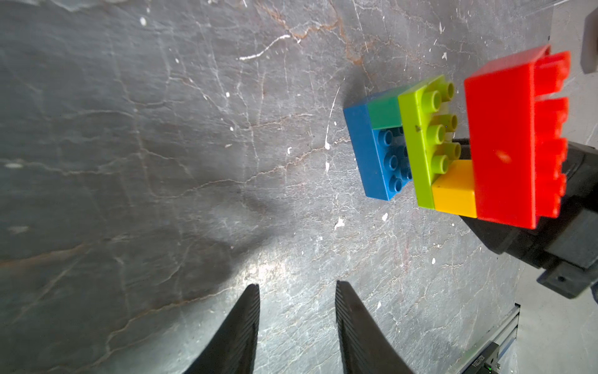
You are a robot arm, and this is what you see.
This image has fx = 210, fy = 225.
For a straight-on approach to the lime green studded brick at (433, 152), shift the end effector 2.8 in right and 2.0 in up.
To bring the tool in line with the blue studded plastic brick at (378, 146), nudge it right.
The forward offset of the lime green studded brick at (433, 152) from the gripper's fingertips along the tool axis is 1.7 in.
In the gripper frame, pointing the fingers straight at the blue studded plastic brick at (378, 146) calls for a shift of 2.0 in right and 1.8 in up.
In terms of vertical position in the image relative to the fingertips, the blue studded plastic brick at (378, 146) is further up.
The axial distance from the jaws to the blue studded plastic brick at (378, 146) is 2.5 in.
